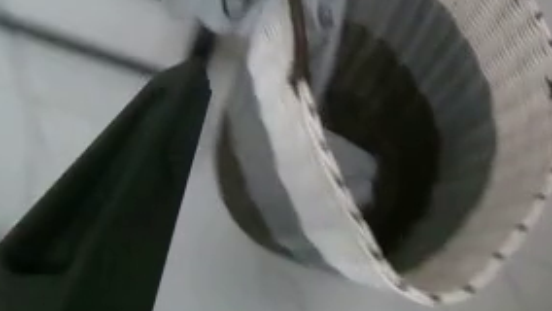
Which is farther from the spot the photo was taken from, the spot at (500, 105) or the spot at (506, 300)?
the spot at (506, 300)
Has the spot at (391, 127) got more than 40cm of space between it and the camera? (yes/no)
yes
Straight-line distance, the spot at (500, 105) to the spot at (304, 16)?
34.8cm
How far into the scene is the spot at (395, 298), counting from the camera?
103.3cm
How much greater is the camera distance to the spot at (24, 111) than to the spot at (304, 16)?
40.9cm
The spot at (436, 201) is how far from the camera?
88.3cm
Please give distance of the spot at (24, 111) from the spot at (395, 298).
62.6cm
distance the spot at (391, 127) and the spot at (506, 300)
38.2cm
